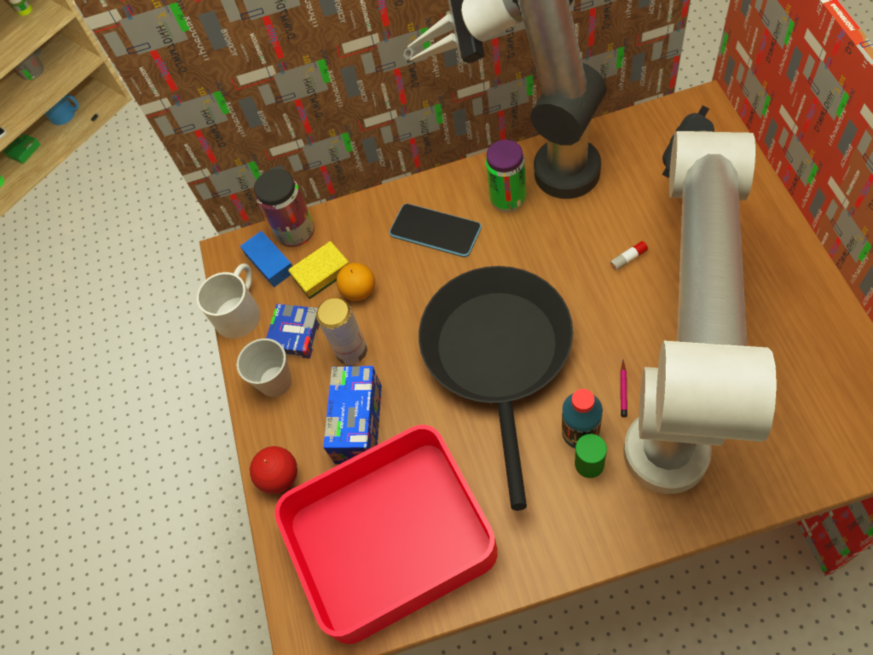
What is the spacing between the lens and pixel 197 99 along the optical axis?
144.7cm

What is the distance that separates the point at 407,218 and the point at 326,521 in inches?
21.34

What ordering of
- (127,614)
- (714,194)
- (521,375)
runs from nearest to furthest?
(714,194) < (521,375) < (127,614)

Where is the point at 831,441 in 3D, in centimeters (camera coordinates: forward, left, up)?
(119.2, -56.5, -16.3)

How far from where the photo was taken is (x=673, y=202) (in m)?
1.418

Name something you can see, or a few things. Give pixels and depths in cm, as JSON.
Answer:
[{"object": "block", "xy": [267, 258], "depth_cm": 143.2}, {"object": "cylinder", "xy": [590, 455], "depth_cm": 115.7}]

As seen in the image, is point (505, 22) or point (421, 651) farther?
point (421, 651)

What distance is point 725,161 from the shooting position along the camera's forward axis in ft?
3.565

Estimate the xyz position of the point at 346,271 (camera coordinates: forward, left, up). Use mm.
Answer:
(1364, 147, 91)

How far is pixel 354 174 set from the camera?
1.723 metres

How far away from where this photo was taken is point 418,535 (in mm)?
1199

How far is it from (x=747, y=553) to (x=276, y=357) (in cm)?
112.6

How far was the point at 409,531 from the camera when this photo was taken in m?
1.203

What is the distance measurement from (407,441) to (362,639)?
10.94 inches

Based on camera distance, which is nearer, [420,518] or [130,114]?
[420,518]

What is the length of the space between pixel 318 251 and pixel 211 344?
903 millimetres

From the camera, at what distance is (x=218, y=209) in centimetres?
169.6

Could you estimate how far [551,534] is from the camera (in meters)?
1.179
